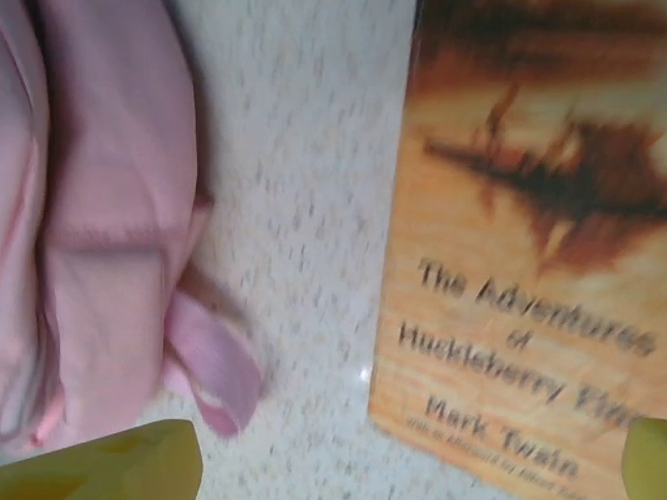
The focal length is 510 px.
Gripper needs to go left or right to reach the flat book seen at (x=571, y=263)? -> Right
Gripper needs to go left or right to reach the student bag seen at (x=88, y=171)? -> Left
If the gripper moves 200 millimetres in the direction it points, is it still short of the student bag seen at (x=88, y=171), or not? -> No
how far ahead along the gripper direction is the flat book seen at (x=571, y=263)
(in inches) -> ~2.5 inches
